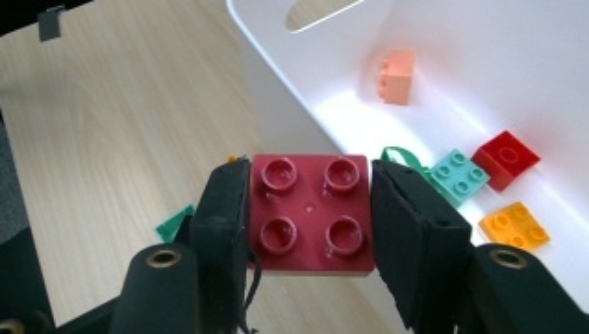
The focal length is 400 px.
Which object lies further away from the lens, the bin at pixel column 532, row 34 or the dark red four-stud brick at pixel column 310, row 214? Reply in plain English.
The bin is further away.
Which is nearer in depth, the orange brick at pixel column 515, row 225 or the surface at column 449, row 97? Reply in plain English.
The orange brick at pixel column 515, row 225 is closer.
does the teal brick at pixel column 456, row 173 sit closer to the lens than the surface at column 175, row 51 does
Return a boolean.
true
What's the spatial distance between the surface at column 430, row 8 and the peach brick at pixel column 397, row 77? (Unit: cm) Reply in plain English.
Looks like 5.6 centimeters.
